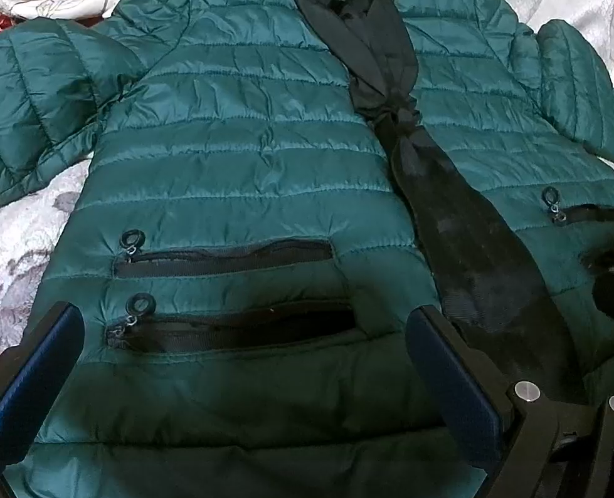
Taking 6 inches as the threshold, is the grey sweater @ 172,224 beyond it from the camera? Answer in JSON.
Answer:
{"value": null}
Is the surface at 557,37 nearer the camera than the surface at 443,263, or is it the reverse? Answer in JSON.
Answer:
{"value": "surface at 443,263"}
